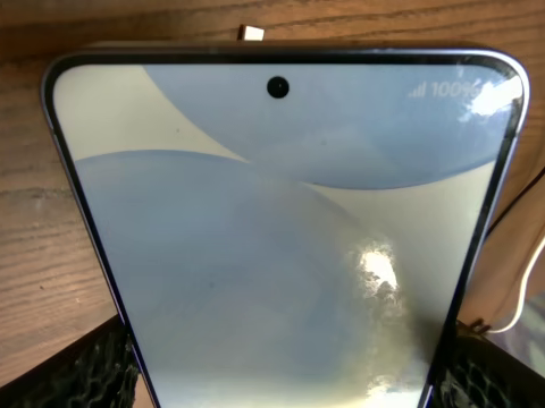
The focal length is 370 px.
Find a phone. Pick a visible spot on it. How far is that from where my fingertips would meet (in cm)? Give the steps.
Where the fingertips would meet: pixel (290, 334), depth ≈ 9.5 cm
Phone: pixel (286, 168), depth ≈ 6.4 cm
Forward = object depth - fingertip depth = 6.4 - 9.5 = -3.1 cm
Right of the fingertips ≈ 0.0 cm
Down from the fingertips ≈ -4.0 cm
Straight-line distance = √(forward² + right² + down²) = √((-3.1)² + 0.0² + (-4.0)²) = 5.1 cm
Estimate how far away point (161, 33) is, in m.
0.122
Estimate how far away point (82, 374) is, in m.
0.067
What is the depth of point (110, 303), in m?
0.169
